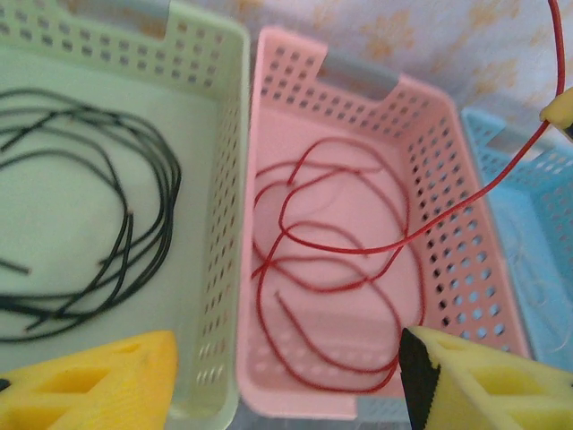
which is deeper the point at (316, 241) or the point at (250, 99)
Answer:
the point at (316, 241)
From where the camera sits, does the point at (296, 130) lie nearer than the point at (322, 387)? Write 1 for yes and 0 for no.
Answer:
0
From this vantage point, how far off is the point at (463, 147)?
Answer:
about 0.331 meters
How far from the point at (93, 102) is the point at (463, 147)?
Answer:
about 0.335 meters
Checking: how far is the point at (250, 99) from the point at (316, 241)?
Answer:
about 0.134 meters
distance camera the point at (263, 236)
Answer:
about 0.298 meters
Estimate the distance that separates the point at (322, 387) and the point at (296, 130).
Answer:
about 0.244 meters
